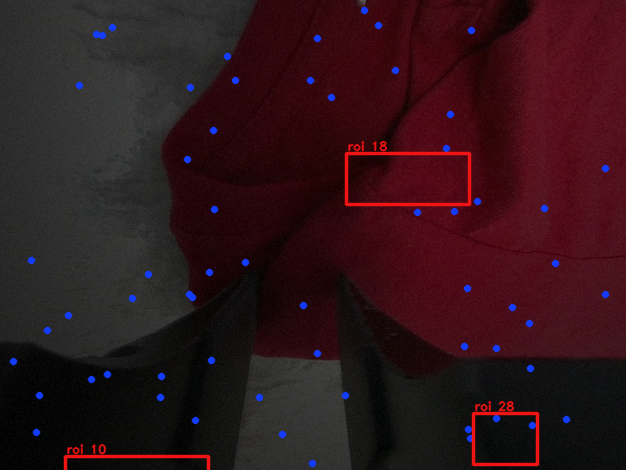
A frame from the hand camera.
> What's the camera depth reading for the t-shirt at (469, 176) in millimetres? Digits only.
141
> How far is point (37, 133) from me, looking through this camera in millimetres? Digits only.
106
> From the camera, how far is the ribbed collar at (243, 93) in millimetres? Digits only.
110
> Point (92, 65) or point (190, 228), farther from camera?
point (190, 228)
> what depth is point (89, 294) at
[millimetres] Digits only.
138
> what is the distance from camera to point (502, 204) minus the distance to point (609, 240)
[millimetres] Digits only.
-37
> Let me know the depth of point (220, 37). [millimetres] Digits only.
106
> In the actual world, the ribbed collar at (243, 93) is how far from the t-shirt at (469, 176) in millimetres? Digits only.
86
